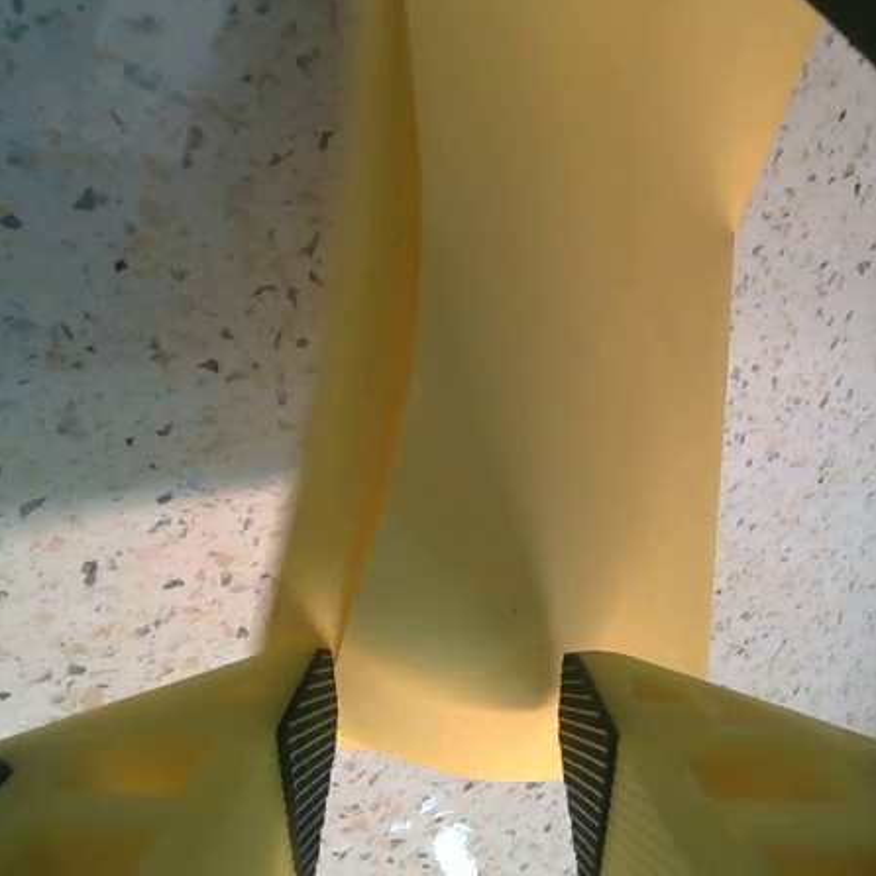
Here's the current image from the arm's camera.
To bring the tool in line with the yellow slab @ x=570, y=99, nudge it right.
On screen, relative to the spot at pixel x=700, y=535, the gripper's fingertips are lower.
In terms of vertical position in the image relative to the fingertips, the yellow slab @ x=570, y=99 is further up.
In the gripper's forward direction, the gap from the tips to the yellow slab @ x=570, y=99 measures 0.056 m.
